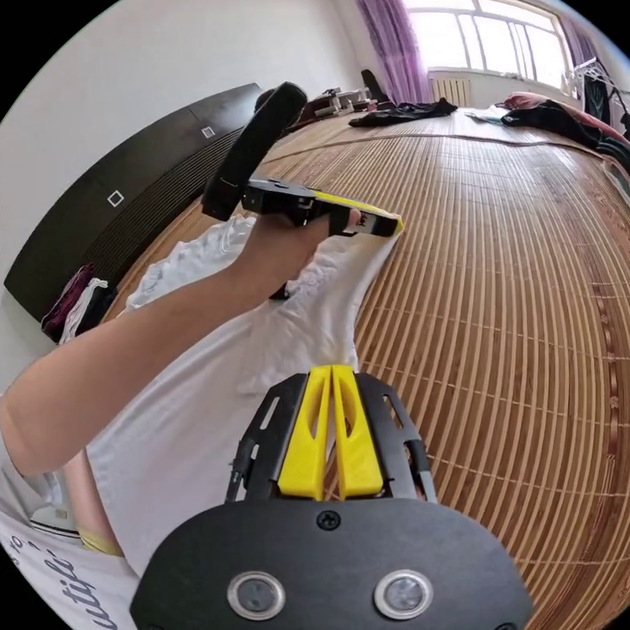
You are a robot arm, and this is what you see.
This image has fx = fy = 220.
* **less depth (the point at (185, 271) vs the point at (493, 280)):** The point at (493, 280).
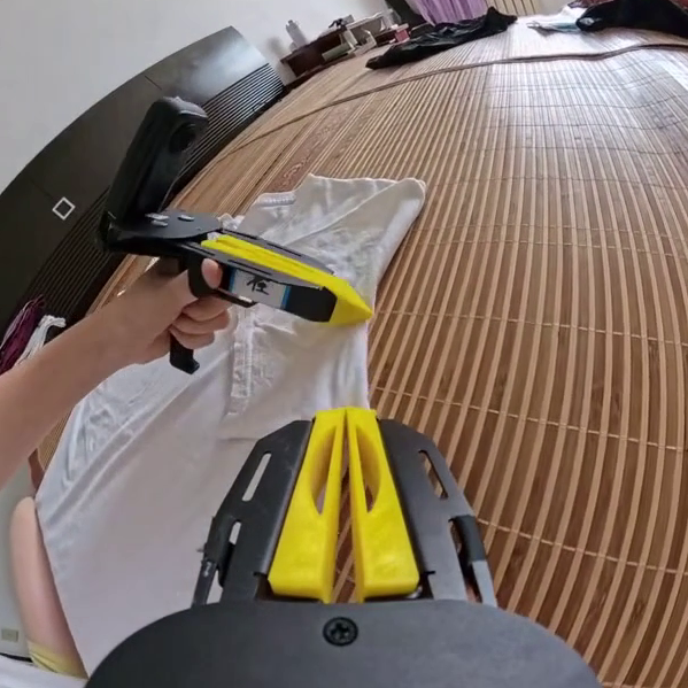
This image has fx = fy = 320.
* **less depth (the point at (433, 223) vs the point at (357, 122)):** The point at (433, 223).
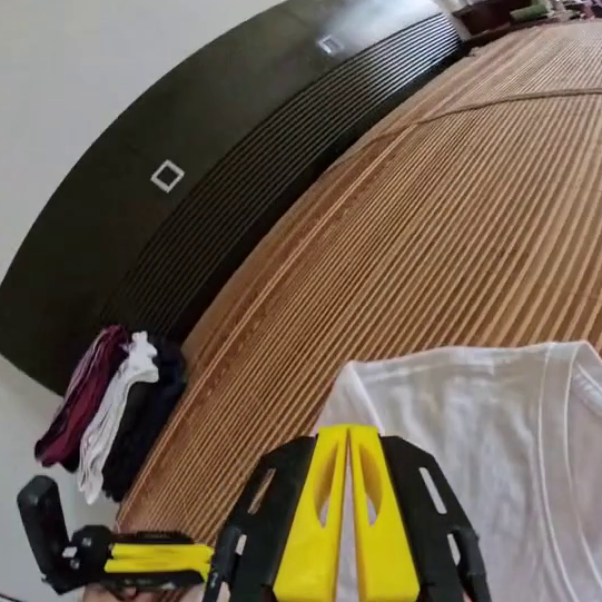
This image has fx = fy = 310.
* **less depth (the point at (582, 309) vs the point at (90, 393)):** The point at (582, 309).
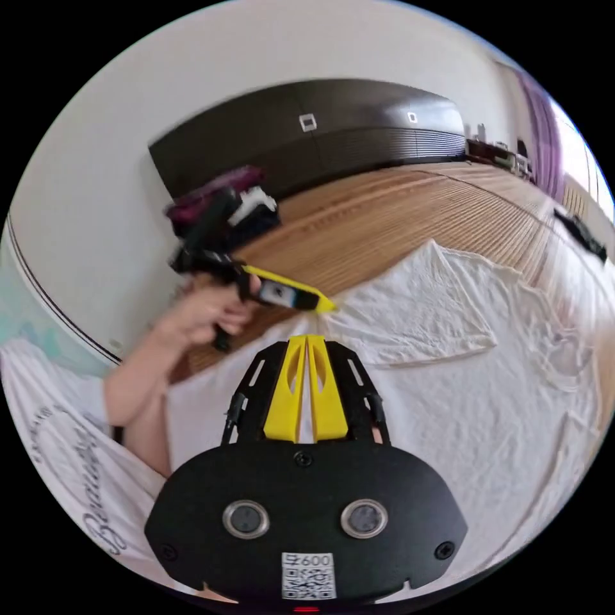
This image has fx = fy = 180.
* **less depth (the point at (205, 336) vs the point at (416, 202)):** The point at (205, 336).
